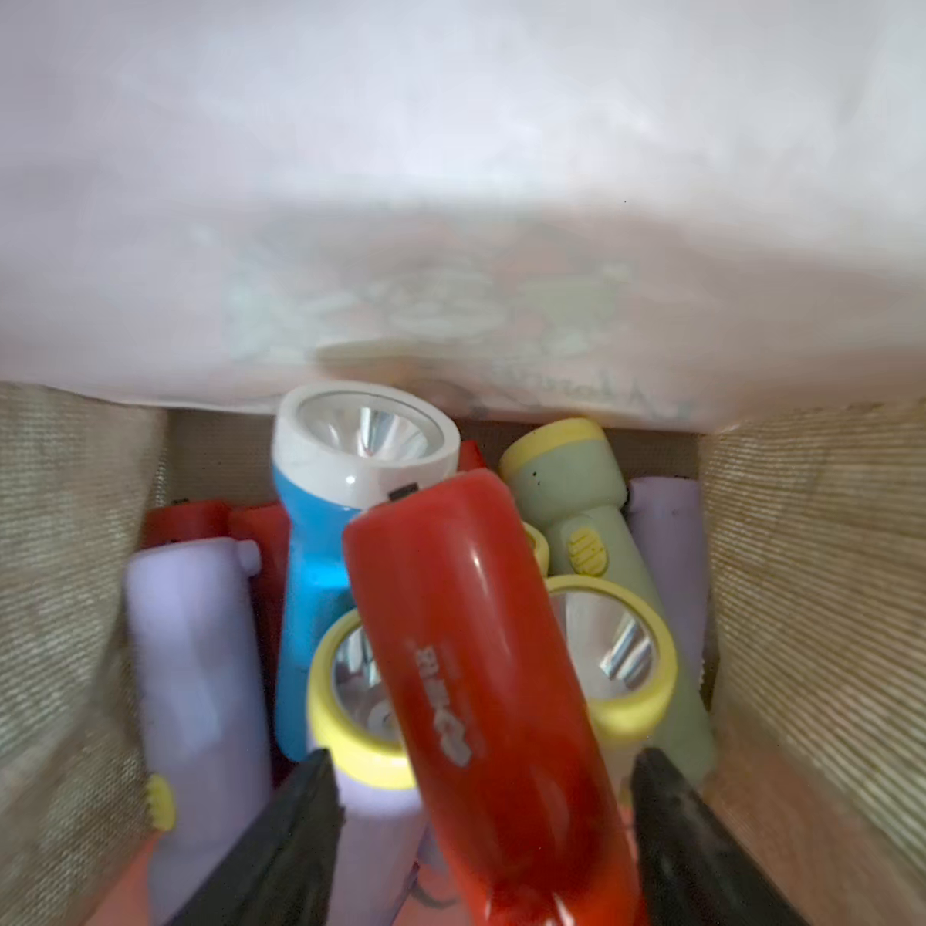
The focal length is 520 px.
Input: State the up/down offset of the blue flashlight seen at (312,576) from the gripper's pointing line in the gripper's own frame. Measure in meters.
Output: 0.001 metres up
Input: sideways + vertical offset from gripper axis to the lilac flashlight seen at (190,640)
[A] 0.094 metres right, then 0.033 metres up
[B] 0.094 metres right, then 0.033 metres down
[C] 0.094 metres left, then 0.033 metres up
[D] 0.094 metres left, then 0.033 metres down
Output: [D] 0.094 metres left, then 0.033 metres down
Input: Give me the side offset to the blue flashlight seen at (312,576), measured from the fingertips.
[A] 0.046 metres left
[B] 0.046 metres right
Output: [A] 0.046 metres left
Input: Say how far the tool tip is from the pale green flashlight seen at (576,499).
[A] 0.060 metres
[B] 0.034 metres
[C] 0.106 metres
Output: [C] 0.106 metres
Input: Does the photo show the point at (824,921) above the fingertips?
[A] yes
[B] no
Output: [B] no
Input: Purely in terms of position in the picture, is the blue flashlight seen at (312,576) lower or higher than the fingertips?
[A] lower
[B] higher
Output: [B] higher
